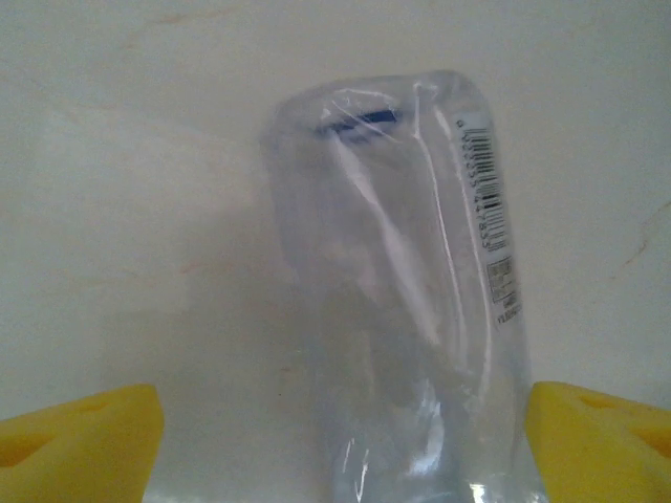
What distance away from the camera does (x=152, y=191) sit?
0.384 feet

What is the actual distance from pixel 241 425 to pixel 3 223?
8.6 centimetres

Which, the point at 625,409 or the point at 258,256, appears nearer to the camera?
the point at 625,409

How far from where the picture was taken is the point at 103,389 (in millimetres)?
115

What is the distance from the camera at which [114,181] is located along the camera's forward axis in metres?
0.115

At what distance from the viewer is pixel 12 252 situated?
0.109 meters

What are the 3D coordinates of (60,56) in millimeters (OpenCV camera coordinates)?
(-75, -53, 111)

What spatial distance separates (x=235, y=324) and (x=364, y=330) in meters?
0.040

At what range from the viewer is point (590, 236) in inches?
6.02

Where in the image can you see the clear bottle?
[409,294]

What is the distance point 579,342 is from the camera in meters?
0.152

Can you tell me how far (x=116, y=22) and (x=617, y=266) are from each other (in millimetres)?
187

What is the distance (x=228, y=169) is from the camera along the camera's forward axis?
122 mm

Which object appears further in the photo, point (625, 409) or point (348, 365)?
point (348, 365)

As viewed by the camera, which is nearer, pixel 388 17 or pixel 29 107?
pixel 29 107

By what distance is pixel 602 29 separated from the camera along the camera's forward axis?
153 millimetres

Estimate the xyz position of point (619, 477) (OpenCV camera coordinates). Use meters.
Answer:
(0.044, 0.036, 0.064)

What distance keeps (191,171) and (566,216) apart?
0.429 ft
